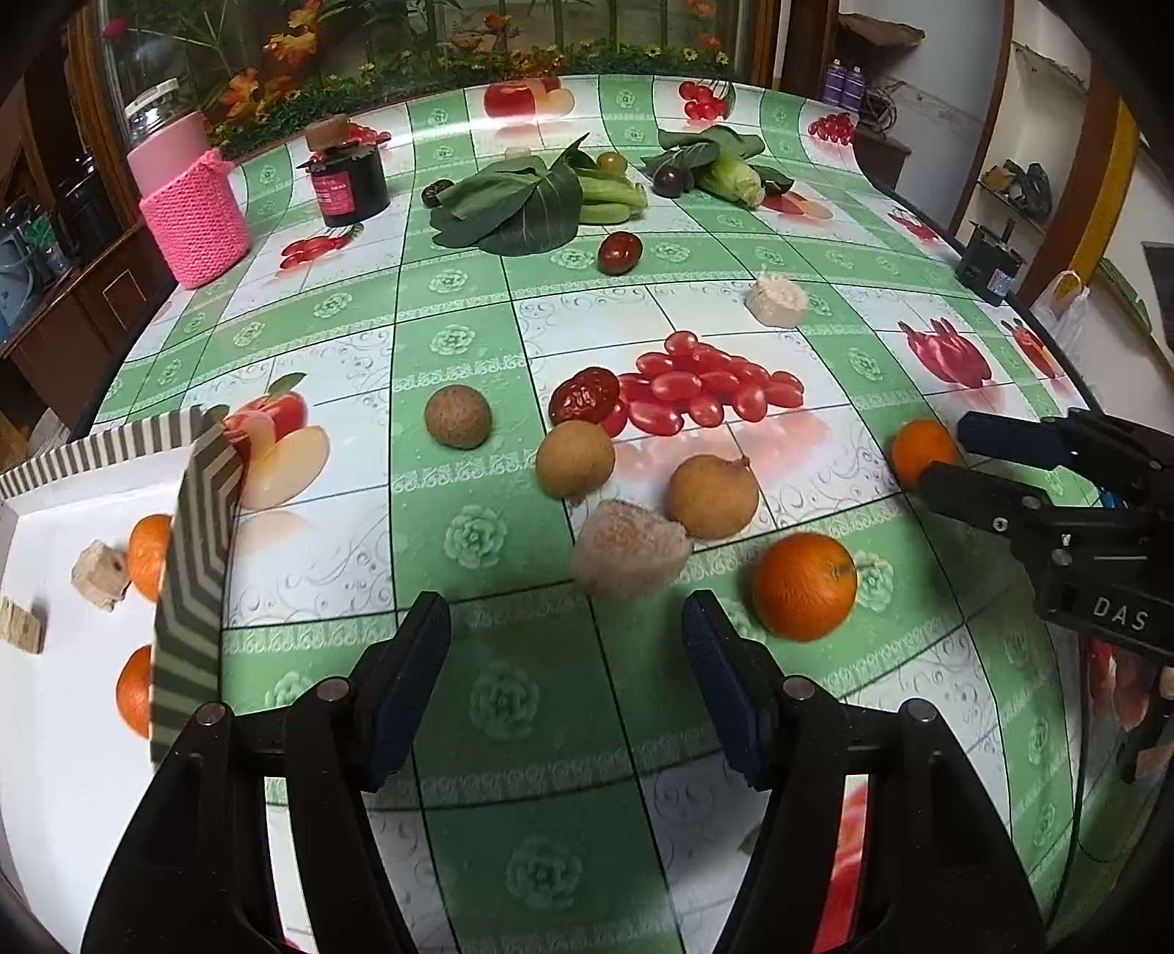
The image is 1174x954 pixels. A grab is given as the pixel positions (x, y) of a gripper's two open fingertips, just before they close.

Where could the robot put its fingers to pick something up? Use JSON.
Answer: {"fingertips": [[676, 610], [875, 579]]}

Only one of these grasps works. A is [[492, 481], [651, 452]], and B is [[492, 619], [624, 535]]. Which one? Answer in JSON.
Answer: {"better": "A", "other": "misses"}

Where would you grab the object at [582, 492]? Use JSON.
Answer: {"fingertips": [[509, 500], [631, 442]]}

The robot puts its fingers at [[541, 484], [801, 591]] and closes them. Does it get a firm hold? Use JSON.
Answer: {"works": false, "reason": "slips"}

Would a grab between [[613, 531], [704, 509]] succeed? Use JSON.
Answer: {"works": false, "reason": "too_narrow"}

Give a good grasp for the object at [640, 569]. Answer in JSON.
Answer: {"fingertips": [[540, 607], [773, 480]]}

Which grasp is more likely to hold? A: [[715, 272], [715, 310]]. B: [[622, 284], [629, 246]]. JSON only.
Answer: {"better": "B", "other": "misses"}

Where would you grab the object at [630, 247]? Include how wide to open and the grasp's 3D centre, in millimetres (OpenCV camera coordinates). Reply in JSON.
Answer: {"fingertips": [[577, 260], [660, 267]], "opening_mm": 44, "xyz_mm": [28, -114, 217]}

